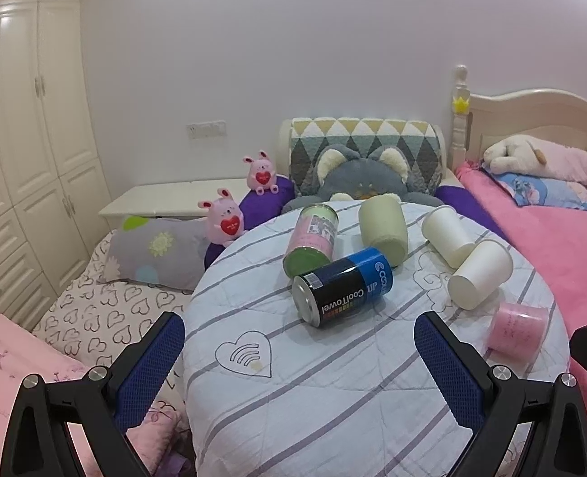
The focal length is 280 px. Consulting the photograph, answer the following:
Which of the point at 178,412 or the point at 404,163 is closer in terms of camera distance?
the point at 178,412

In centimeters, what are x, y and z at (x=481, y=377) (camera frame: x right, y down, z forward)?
(5.5, 4.1, 6.0)

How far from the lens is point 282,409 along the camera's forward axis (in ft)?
0.735

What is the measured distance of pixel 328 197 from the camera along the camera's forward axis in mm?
1018

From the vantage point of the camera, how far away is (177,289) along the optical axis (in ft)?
3.281

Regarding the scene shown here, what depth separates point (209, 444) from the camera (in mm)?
213

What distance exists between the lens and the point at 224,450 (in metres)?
0.200

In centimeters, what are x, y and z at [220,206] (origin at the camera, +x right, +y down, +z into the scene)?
(-18.8, -8.1, 70.1)

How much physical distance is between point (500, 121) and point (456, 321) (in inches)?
49.53

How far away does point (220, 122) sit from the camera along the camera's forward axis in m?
1.314

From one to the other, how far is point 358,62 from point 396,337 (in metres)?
1.173

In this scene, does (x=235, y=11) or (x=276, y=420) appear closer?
(x=276, y=420)

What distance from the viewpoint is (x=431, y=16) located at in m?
0.819

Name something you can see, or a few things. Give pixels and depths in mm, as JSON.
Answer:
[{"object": "round table", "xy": [326, 411], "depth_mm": 220}, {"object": "grey cat cushion", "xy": [360, 176], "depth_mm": 982}]

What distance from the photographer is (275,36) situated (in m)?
1.024

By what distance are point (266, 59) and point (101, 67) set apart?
3.686ft

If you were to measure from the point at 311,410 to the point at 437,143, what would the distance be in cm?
115.3
